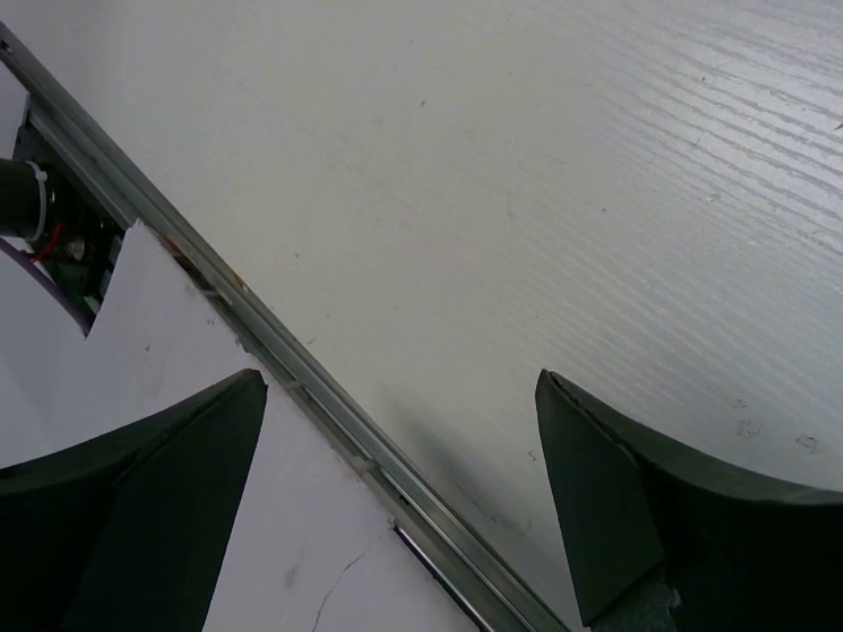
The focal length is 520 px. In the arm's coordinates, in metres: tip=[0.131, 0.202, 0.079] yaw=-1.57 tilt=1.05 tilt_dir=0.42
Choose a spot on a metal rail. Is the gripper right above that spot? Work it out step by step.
Metal rail: at (476, 576)
Going straight down, the gripper lands at: (505, 369)
Offset right in the picture ≈ -0.014 m
Offset up in the picture ≈ -0.086 m
Picture right, in the arm's axes = (cos(yaw), sin(yaw)) = (cos(-1.57), sin(-1.57)) = (0.001, -1.000)
Picture up, in the arm's axes = (-sin(yaw), cos(yaw)) = (1.000, 0.001)
Move = offset right × picture right + offset up × picture up = -0.014 × (0.001, -1.000) + (-0.086) × (1.000, 0.001) = (-0.086, 0.014) m
Goal = tip + move = (0.131, 0.202) + (-0.086, 0.014) = (0.045, 0.216) m
Length of the move = √((-0.086)² + 0.014²) = 0.087 m
Lined up (within 0.02 m)? 0.087 ≥ 0.02, so no
